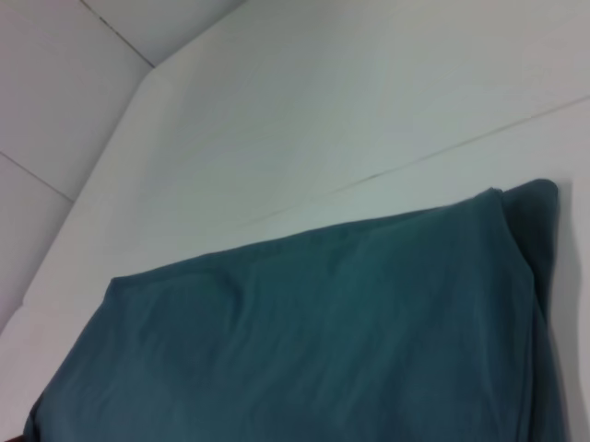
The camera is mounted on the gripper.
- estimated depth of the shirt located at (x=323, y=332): 40.2 cm.
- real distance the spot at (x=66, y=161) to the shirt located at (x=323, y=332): 81.8 cm.
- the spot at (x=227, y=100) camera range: 81.7 cm.
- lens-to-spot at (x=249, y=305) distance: 48.4 cm.
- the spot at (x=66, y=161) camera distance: 105.4 cm.
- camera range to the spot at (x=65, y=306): 77.4 cm.
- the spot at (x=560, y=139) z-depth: 36.7 cm.
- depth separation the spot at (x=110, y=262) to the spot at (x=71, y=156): 30.7 cm.
